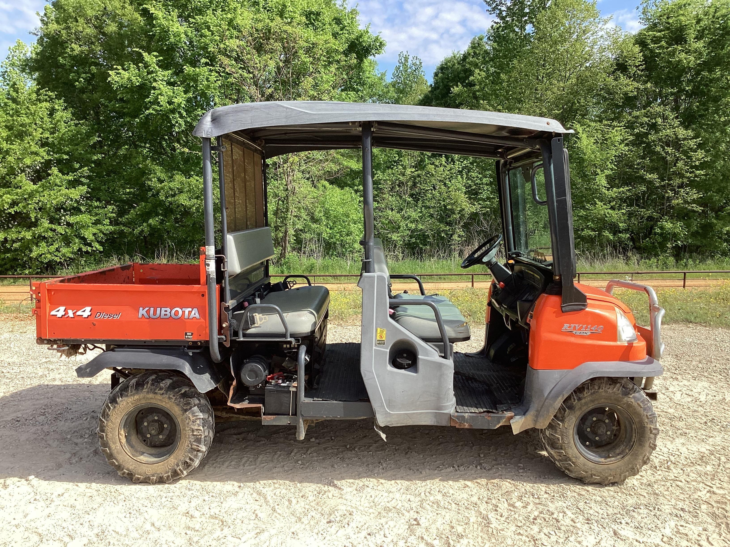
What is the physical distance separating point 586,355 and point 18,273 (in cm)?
1820

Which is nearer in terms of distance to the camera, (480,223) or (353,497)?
(353,497)

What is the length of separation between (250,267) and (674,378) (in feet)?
16.8

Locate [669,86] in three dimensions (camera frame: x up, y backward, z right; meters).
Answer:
(7.32, -19.62, 11.90)

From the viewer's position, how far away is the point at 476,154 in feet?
15.0

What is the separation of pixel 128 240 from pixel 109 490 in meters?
17.1

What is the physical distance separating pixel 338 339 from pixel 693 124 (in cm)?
1858

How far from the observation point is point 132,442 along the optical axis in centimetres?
373

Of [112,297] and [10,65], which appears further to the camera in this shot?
[10,65]

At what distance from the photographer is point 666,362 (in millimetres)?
6645

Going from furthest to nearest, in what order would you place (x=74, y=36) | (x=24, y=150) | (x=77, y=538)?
1. (x=74, y=36)
2. (x=24, y=150)
3. (x=77, y=538)

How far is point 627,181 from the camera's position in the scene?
19781 mm

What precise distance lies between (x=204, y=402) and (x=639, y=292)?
1031 centimetres

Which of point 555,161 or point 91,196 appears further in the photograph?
point 91,196

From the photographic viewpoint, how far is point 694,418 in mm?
4727

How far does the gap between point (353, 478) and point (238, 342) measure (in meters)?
1.35

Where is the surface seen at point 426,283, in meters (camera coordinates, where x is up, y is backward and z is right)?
(-0.24, -12.51, 1.53)

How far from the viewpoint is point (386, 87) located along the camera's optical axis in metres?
28.1

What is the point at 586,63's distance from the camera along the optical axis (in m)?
18.9

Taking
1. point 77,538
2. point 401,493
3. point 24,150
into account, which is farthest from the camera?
point 24,150

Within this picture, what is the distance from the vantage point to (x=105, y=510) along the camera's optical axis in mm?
3291

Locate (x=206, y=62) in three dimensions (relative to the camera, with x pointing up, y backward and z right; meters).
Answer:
(7.11, -16.86, -5.33)

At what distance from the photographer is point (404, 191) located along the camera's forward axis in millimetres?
18594
